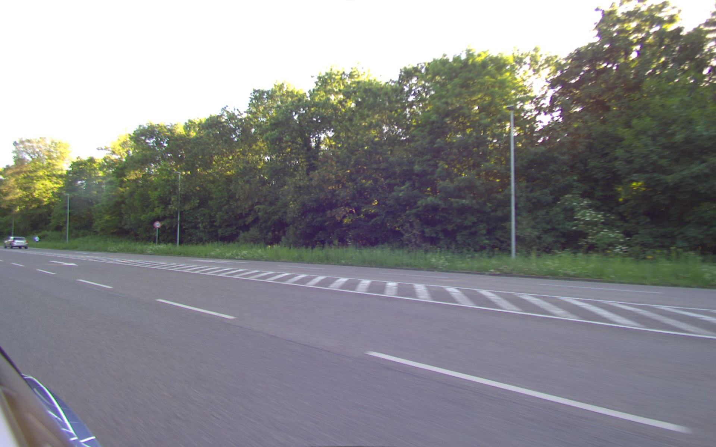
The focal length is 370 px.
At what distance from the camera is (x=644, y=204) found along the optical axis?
19.4 meters

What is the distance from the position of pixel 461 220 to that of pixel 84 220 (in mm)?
70341

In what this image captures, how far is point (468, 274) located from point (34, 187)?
92.6 meters

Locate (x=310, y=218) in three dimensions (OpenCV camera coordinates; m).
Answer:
(-3.28, -0.30, 29.29)

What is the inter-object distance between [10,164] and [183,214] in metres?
65.2

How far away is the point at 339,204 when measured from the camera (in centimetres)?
2728

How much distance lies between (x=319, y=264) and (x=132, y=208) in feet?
124

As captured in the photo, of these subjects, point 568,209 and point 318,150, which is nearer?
point 568,209

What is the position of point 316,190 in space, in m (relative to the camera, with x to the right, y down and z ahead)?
(-3.04, -2.57, 30.93)

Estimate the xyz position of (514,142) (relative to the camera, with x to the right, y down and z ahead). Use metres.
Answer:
(10.95, -5.20, 25.07)

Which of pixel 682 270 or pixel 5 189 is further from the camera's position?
pixel 5 189

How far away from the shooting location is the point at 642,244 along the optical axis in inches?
737

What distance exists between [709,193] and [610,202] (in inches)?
209

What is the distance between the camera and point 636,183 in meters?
21.3

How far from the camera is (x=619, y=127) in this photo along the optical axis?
68.0 feet

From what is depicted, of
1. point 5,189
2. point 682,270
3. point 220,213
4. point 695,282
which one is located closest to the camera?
point 695,282

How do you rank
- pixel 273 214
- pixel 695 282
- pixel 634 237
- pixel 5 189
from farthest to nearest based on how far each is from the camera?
pixel 5 189, pixel 273 214, pixel 634 237, pixel 695 282

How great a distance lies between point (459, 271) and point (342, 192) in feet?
40.4

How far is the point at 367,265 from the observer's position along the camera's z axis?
65.8 ft

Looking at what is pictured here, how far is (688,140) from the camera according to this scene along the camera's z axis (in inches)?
665

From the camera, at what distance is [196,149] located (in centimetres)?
4216

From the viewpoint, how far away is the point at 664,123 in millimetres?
18073
